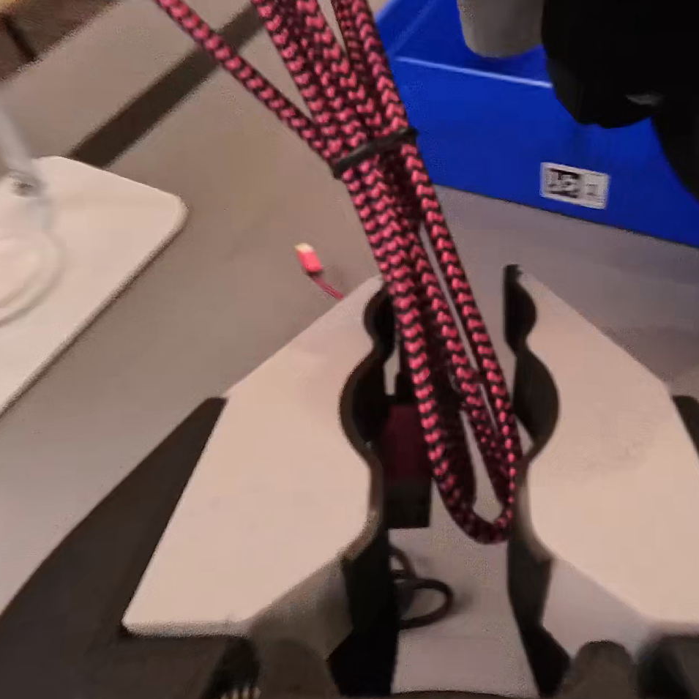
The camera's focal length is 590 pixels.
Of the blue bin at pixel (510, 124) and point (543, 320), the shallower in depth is point (543, 320).
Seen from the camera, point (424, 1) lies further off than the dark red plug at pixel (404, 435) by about 291 mm.
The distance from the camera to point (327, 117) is 101 mm.
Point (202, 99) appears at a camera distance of 538 mm.
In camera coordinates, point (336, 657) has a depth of 266 mm.
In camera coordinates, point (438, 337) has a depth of 105 mm.
